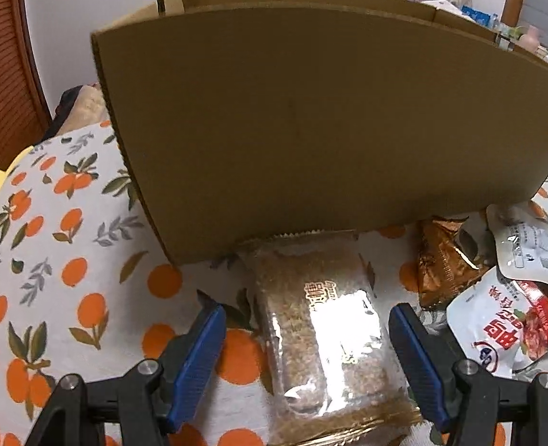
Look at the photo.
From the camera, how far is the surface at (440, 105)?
10.4 centimetres
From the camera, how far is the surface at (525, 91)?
10.0 centimetres
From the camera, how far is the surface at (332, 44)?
8.0 centimetres
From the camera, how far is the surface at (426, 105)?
10.4 centimetres
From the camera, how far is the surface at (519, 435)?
4.5 centimetres
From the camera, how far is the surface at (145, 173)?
10.7 centimetres
